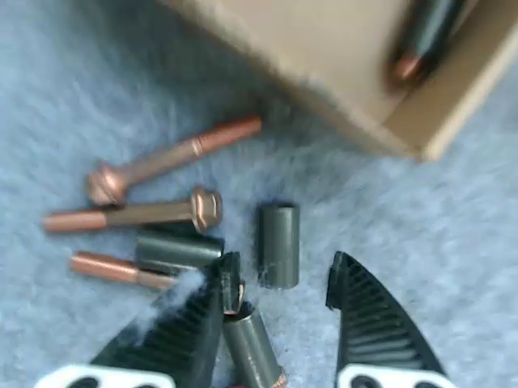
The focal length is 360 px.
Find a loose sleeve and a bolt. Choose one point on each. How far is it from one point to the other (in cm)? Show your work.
Loose sleeve: at (279, 242), depth: about 14.6 cm
Bolt: at (108, 267), depth: about 15.2 cm
Difference in the image plane: about 7.1 cm
Depth difference = 15.2 - 14.6 = 0.6 cm
Distance = sqrt(difference in the image plane^2 + depth difference^2) = sqrt(7.1^2 + 0.6^2) = 7.1 cm
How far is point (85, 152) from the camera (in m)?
0.153
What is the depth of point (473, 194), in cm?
15.9
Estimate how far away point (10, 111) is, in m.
0.151
